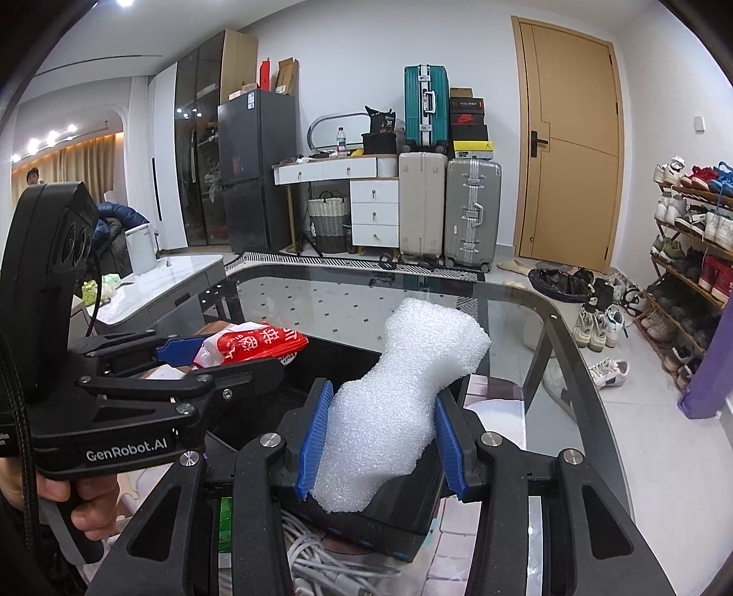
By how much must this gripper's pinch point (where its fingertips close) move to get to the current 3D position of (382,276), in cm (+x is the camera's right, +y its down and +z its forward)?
(0.3, -11.8, 43.7)

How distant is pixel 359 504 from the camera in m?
0.094

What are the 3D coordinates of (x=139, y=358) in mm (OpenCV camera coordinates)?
(-146, 25, 122)

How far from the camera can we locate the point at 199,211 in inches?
90.40

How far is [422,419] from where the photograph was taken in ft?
0.302

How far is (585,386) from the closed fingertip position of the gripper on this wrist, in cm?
29.2

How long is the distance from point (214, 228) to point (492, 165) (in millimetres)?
2488

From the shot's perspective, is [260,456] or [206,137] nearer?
[260,456]

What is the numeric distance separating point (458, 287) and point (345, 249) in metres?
1.712

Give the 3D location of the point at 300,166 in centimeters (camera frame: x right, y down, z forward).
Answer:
(-58.1, -110.4, 179.2)

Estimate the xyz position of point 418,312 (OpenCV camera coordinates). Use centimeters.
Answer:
(1.6, -0.2, 11.6)

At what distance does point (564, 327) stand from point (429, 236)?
5.009 feet

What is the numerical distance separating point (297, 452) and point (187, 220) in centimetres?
330.0

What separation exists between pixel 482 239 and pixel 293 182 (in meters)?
1.417

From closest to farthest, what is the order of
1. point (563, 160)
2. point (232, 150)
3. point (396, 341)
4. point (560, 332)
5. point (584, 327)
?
point (396, 341)
point (560, 332)
point (584, 327)
point (563, 160)
point (232, 150)

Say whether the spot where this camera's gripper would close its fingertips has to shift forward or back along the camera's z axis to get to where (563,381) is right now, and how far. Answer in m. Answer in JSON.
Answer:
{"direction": "forward", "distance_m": 0.162}

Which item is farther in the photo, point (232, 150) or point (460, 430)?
point (232, 150)

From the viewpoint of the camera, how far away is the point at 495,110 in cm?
157.4

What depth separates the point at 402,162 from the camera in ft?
5.250

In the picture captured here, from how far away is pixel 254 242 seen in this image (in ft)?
7.182

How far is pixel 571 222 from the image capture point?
1.813m

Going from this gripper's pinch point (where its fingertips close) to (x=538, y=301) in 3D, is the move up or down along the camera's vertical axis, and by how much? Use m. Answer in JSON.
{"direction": "up", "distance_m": 0.065}

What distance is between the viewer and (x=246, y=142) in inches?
68.34

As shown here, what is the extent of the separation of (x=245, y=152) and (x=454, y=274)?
6.116 feet

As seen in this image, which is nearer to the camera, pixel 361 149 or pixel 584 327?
pixel 584 327

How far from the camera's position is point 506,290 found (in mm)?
510

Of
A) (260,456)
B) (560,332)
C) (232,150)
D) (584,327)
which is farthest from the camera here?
(232,150)
